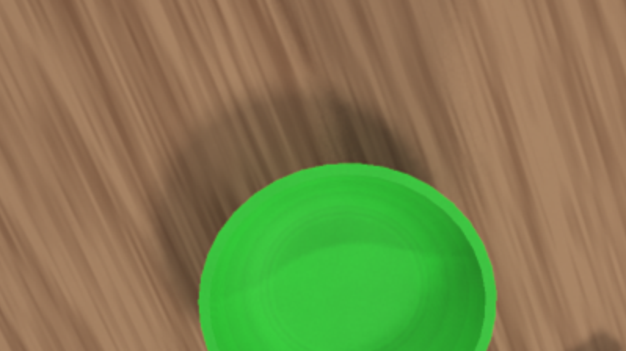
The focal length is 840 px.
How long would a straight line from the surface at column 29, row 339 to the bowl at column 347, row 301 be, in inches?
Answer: ~3.9 inches
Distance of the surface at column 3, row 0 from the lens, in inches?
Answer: ~9.2 inches
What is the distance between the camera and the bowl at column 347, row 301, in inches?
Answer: ~9.8 inches
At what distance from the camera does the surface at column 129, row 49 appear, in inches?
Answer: ~9.3 inches
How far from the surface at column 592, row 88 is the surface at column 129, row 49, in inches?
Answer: ~5.1 inches
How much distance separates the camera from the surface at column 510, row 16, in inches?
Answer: ~9.2 inches
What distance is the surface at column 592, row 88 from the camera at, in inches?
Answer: ~9.4 inches
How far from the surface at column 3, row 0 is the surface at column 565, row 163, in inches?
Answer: ~6.5 inches
